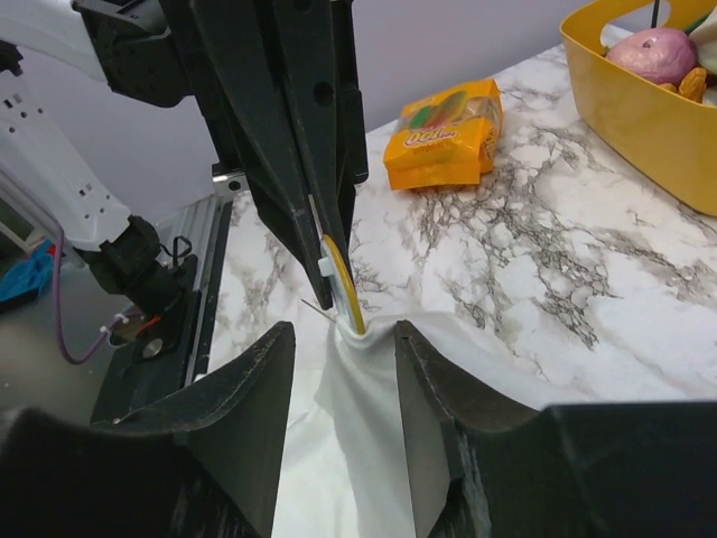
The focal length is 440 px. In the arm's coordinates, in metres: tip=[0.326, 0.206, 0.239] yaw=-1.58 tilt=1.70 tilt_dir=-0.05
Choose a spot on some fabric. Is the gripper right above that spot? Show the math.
Fabric: at (344, 473)
Spot straight below the gripper: (347, 336)
Error right in the picture ≈ -0.092 m
Error up in the picture ≈ 0.055 m (measured in the arm's xy plane; from this camera angle, the point appears below the landing spot)
Picture right, in the arm's axes = (cos(yaw), sin(yaw)) = (cos(-1.58), sin(-1.58)) = (-0.009, -1.000)
Picture up, in the arm's axes = (-sin(yaw), cos(yaw)) = (1.000, -0.009)
Move = error right × picture right + error up × picture up = -0.092 × (-0.009, -1.000) + 0.055 × (1.000, -0.009) = (0.056, 0.092) m
Target = tip + move = (0.326, 0.206) + (0.056, 0.092) = (0.382, 0.298) m
Length of the move = √(0.056² + 0.092²) = 0.108 m
Lined up (within 0.02 m)? 0.108 ≥ 0.02, so no
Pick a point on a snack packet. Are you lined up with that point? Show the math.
Snack packet: at (444, 140)
Spot straight below the gripper: (347, 336)
Error right in the picture ≈ 0.057 m
Error up in the picture ≈ 0.402 m
Picture right, in the arm's axes = (cos(yaw), sin(yaw)) = (cos(-1.58), sin(-1.58)) = (-0.009, -1.000)
Picture up, in the arm's axes = (-sin(yaw), cos(yaw)) = (1.000, -0.009)
Move = error right × picture right + error up × picture up = 0.057 × (-0.009, -1.000) + 0.402 × (1.000, -0.009) = (0.401, -0.061) m
Target = tip + move = (0.326, 0.206) + (0.401, -0.061) = (0.727, 0.145) m
Length of the move = √(0.401² + (-0.061)²) = 0.406 m
Lined up (within 0.02 m)? 0.406 ≥ 0.02, so no
